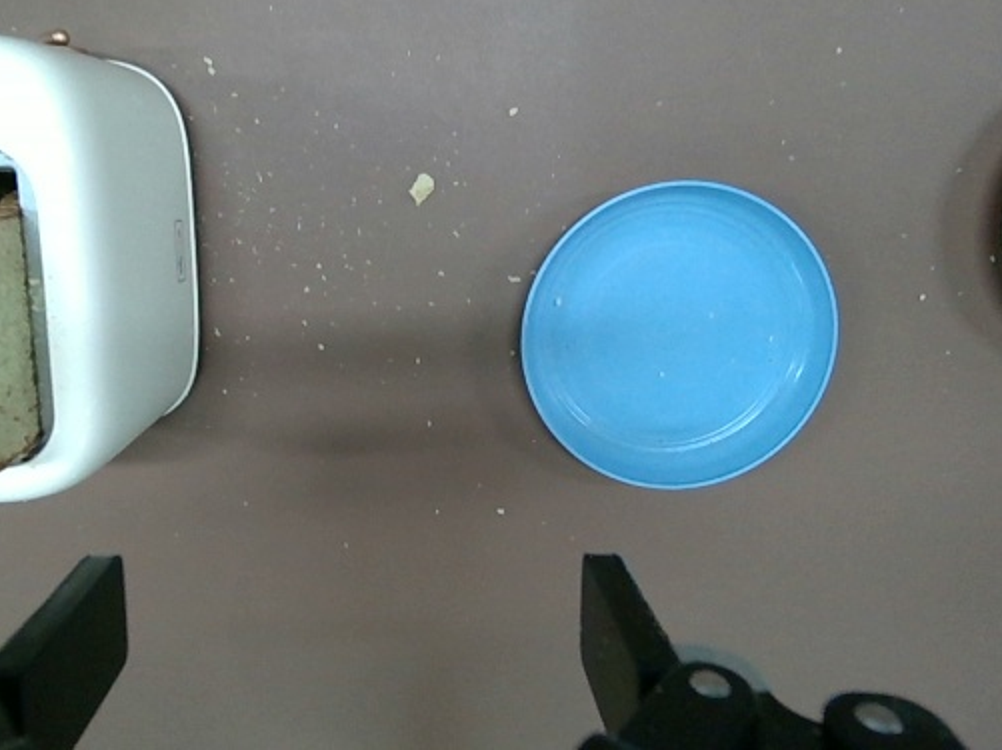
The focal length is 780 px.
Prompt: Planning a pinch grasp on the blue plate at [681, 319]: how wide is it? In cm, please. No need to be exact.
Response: around 20 cm

